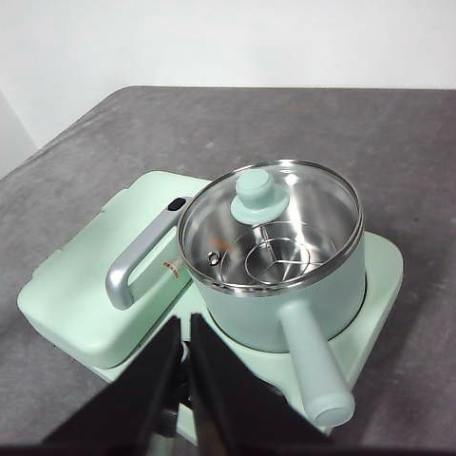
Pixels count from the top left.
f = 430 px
Prompt: What's the horizontal offset of the matt mint-green plastic-looking knob from the tool tip in this view in cm? Leave out the unit. Count left as positive.
Response: -6.1

Prompt: Suppose you drive the end effector forward by 10 cm. Would you still come up short of the matt mint-green plastic-looking knob? Write 1 for yes and 0 for no.
Response: 1

